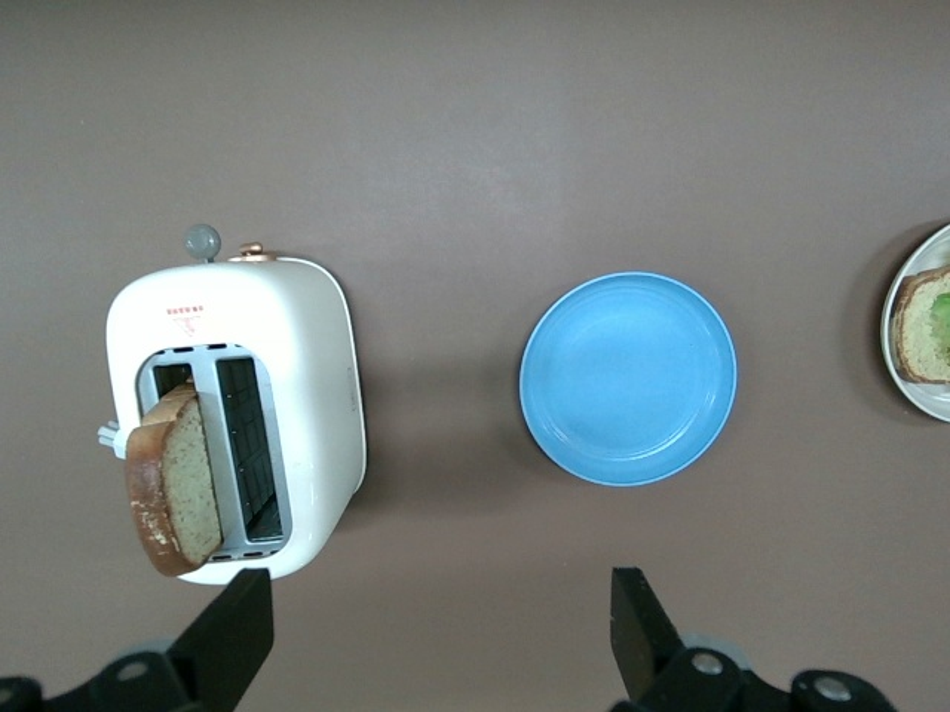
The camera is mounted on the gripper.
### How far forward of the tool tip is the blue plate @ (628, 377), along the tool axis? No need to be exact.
Approximately 378 millimetres.

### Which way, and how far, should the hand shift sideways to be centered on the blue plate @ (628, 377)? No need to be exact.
Right: 149 millimetres.

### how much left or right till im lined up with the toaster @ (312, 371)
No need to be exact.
Left: 104 millimetres.

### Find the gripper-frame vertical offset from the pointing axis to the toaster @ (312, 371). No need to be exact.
Up: 36 millimetres.

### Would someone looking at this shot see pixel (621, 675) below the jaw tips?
Yes.

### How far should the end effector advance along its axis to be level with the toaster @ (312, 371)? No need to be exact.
Approximately 231 millimetres.

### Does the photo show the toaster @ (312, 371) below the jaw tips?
No.

